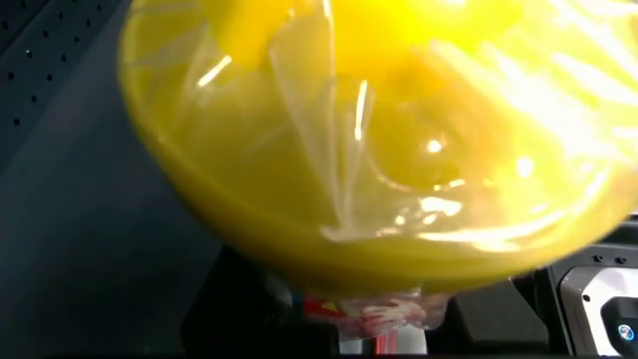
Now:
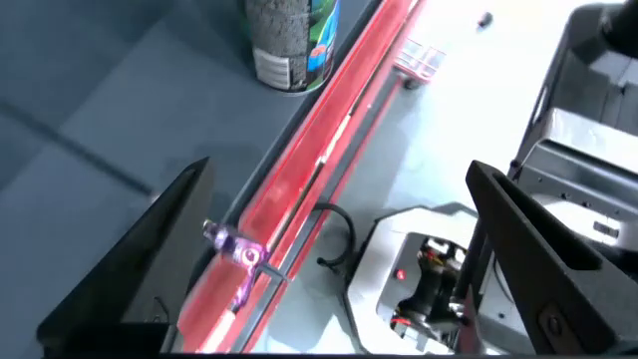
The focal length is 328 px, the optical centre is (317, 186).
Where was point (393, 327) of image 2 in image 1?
out of view
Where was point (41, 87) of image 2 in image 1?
out of view
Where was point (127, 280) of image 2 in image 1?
on the gripper
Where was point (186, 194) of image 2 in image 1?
on the gripper
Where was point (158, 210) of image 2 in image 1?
on the gripper
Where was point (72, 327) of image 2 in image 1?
on the gripper
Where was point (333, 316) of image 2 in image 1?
out of view
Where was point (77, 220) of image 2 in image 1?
out of view
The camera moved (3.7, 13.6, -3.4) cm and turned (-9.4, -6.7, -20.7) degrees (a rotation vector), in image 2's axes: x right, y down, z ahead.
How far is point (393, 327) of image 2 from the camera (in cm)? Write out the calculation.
In image 1: out of view, so can't triangulate
Estimated depth ≈ 93.5 cm
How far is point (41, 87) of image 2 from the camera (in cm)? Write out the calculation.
In image 1: out of view, so can't triangulate
Estimated depth ≈ 23.4 cm
